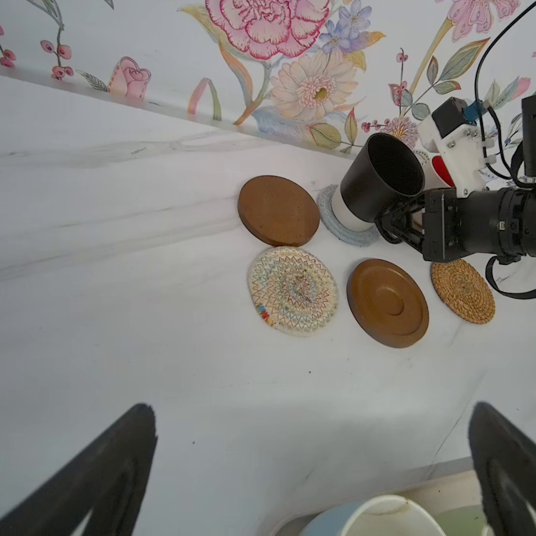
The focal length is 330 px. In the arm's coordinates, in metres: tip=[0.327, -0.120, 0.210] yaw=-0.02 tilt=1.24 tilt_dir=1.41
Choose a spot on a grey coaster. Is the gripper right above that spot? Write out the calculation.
Grey coaster: pixel (336, 229)
Where the gripper would land: (212, 501)
Offset right in the image: about 0.105 m
Offset up in the image: about 0.277 m
Image right, in the arm's axes = (cos(yaw), sin(yaw)) = (cos(-0.02), sin(-0.02)) = (1.000, -0.020)
Image up, in the arm's axes = (-sin(yaw), cos(yaw)) = (0.020, 1.000)
Move = offset right * image right + offset up * image up = 0.105 * (1.000, -0.020) + 0.277 * (0.020, 1.000) = (0.111, 0.275) m
Goal = tip + move = (0.327, -0.120) + (0.111, 0.275) = (0.438, 0.155) m
Length of the move = sqrt(0.111^2 + 0.275^2) = 0.297 m
Lined up (within 0.02 m)? 0.297 >= 0.02, so no
